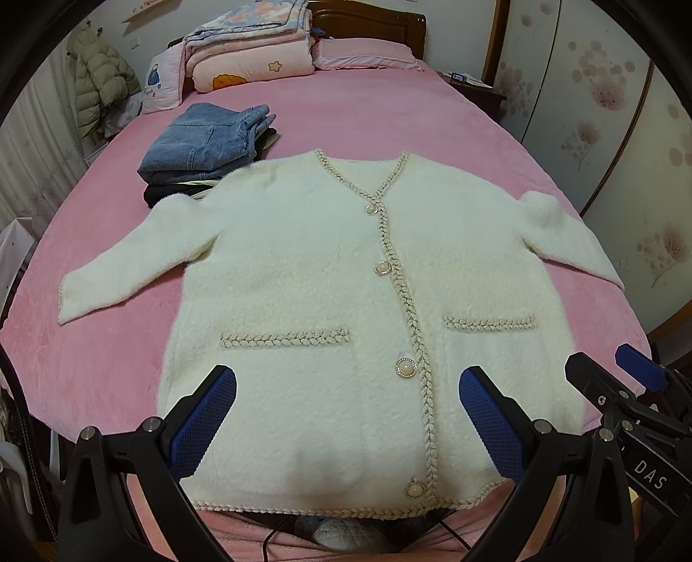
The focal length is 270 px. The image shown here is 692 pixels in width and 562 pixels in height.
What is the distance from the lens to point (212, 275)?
32.9 cm

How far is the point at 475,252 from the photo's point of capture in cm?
35.8

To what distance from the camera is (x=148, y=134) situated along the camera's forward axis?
731 mm

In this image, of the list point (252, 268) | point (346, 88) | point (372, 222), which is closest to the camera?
point (252, 268)

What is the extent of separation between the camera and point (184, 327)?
0.939ft

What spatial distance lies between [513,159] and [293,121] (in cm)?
63.5

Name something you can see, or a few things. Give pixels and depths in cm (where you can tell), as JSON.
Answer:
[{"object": "pink bed", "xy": [389, 117], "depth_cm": 66.6}, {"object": "pillow", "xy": [363, 54]}, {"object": "cream cardigan", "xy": [303, 277], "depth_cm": 33.0}]

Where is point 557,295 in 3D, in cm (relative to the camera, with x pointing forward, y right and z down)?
(30.9, 32.4, 0.5)

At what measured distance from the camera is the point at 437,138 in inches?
23.26

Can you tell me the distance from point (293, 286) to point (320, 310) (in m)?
0.049

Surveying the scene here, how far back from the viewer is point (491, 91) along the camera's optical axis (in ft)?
3.907

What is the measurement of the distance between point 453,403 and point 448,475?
3.17 inches

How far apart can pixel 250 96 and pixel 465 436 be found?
1.243m

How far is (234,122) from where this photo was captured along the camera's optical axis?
1.623ft

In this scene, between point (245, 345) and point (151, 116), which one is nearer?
point (245, 345)

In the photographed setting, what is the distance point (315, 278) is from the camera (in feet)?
1.079

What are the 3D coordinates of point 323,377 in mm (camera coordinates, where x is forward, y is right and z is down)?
(259, -21, 85)

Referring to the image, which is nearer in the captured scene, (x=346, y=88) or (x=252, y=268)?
(x=252, y=268)
